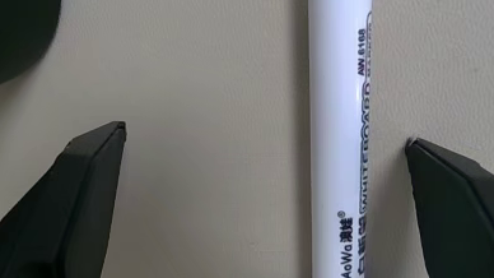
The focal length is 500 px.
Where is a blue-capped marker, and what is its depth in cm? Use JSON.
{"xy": [339, 106], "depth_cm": 11.6}
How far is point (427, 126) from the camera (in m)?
0.124
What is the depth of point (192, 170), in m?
0.142
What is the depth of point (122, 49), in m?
0.136
